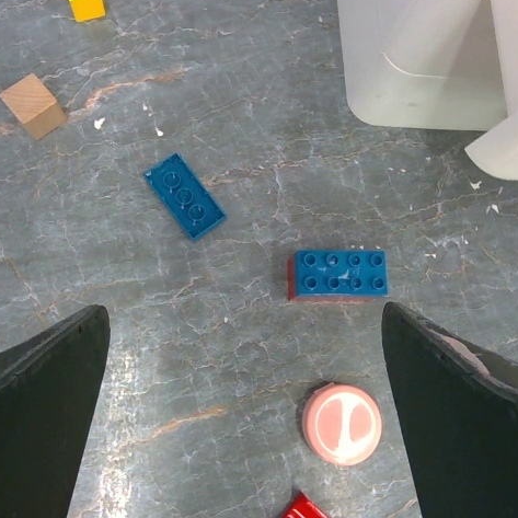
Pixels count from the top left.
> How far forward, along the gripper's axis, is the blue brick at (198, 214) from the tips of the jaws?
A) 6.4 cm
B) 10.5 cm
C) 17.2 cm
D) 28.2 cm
C
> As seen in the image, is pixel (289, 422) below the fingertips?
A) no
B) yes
B
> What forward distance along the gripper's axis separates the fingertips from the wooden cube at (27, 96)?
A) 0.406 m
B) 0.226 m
B
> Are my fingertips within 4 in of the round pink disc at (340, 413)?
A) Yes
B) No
B
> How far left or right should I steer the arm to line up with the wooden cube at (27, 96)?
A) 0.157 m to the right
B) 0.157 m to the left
B
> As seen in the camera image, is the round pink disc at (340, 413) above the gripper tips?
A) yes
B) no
B
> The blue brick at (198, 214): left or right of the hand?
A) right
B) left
B
